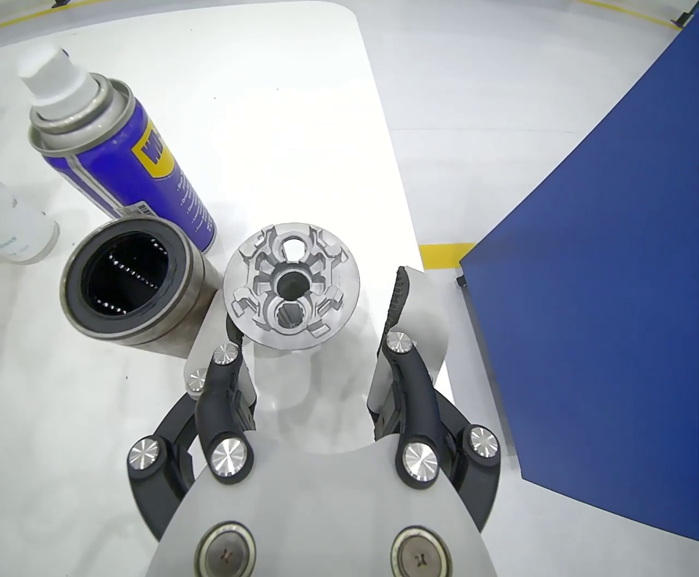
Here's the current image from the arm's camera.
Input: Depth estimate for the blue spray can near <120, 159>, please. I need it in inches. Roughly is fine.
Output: About 4 inches.
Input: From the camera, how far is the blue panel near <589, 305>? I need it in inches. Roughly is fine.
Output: Around 17 inches.
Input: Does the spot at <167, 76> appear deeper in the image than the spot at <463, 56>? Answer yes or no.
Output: no
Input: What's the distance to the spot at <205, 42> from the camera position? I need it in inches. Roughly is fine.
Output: It's roughly 11 inches from the lens.
